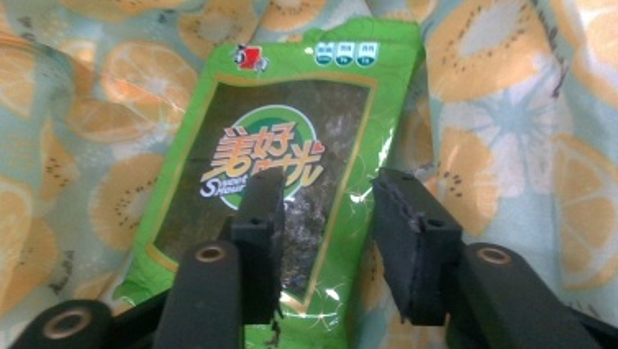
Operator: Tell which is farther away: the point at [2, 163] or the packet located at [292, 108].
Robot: The farther one is the packet located at [292, 108].
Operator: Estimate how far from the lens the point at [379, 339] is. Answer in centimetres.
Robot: Somewhere near 10.9 centimetres.
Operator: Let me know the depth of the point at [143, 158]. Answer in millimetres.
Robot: 166 millimetres from the camera.
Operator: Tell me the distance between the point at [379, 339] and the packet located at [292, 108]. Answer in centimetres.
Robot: Approximately 9.8 centimetres.
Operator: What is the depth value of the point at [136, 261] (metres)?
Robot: I'd estimate 0.161 metres.
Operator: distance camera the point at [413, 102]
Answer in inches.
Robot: It's about 6.1 inches away.
